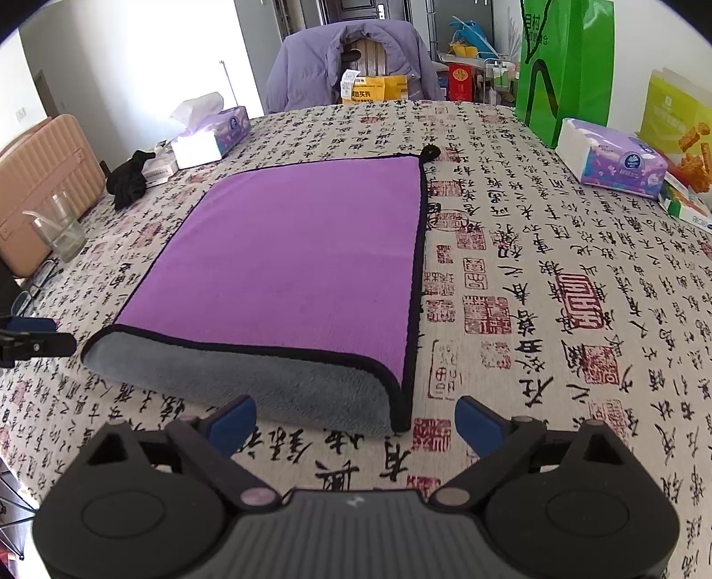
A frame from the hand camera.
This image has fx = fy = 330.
How far off is pixel <339, 254> from whoever took this picture? Roughly is fine. Answer: 0.28 metres.
Distance, pixel <339, 254> to pixel <248, 228>? Roughly is fine. Answer: 0.12 metres.
Estimate how far from the lens pixel <149, 115> is. Roughly is fine. Answer: 2.40 metres.
Camera distance of pixel <362, 67>? Roughly is fine. Answer: 0.83 metres.
I want to know how far pixel <135, 246> is from pixel <362, 67>. Roughly is fine. Answer: 0.90 metres.
